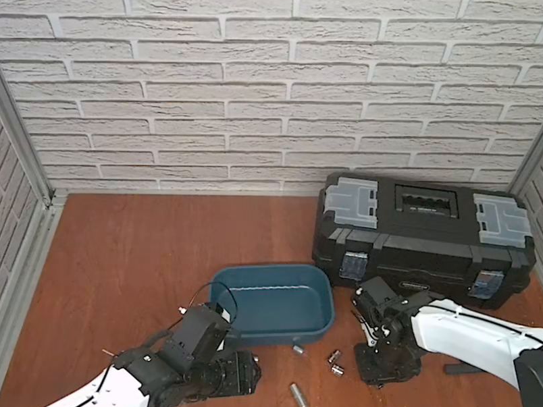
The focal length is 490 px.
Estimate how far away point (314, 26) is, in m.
0.937
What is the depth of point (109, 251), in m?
1.119
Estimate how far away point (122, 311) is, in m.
1.020
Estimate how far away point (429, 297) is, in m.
0.698
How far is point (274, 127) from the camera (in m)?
1.121
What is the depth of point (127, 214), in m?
1.191
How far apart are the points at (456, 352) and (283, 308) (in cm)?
47.2
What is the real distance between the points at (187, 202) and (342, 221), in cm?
43.9
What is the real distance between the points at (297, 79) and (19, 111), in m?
0.612
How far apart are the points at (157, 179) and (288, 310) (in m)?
0.490
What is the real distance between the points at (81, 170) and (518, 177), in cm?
107.7
